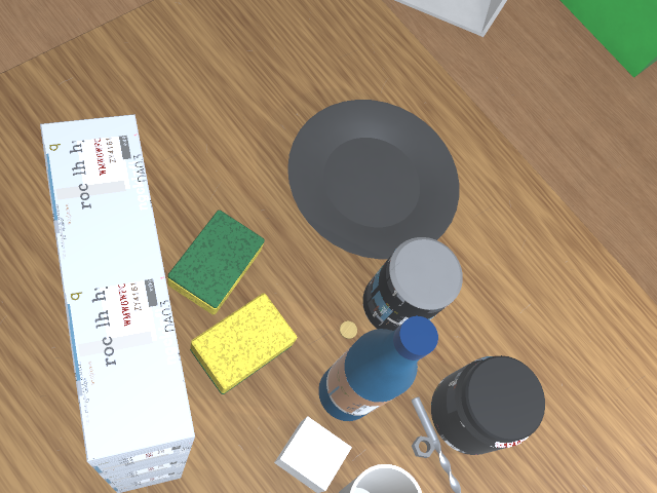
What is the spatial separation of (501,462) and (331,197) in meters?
0.338

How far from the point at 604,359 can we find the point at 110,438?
612 millimetres

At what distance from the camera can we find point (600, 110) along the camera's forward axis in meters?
2.189

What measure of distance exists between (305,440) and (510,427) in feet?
0.629

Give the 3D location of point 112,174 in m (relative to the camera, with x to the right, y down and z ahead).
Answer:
(-0.134, -0.045, 0.451)

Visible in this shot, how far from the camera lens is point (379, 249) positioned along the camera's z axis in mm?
804

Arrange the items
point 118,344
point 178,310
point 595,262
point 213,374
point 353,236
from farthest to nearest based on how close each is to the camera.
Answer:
point 595,262, point 353,236, point 178,310, point 213,374, point 118,344

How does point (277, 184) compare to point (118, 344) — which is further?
point (277, 184)

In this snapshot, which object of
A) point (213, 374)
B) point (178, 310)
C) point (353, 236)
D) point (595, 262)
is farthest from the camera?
point (595, 262)

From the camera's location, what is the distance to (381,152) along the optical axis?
0.863 meters

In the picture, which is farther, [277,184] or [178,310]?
[277,184]

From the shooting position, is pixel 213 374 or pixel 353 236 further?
pixel 353 236

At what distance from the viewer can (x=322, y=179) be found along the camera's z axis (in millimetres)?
833

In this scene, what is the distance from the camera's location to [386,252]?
80.3cm

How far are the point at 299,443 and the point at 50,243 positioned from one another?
32.2 centimetres

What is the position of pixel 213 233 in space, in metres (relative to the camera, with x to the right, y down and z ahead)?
(-0.119, -0.013, 0.752)

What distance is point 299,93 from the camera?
873 mm

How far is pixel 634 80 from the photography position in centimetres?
226.3

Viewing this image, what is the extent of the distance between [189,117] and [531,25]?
1714mm

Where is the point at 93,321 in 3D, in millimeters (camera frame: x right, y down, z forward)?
(-134, 43, 416)

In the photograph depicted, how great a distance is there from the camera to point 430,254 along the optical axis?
0.707 m

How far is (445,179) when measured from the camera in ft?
2.808

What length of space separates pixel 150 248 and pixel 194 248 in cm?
30.5
